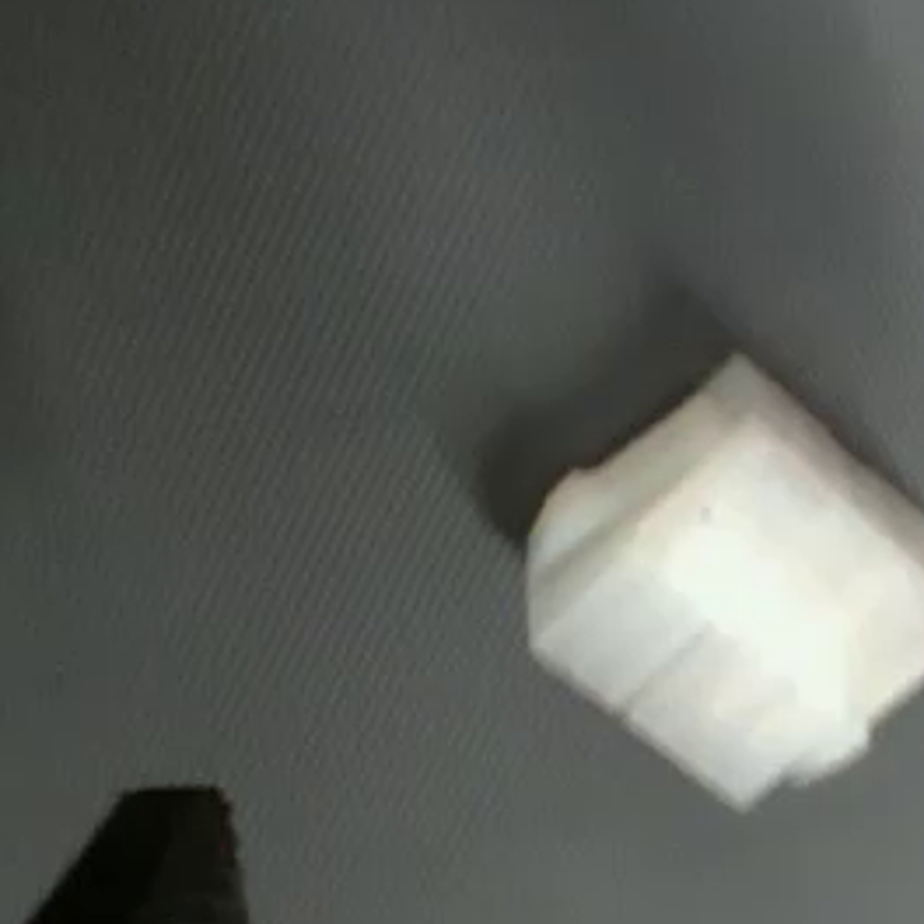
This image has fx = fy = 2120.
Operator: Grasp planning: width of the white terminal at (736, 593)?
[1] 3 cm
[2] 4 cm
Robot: 1
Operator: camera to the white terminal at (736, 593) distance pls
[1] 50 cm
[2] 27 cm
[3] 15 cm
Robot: 3
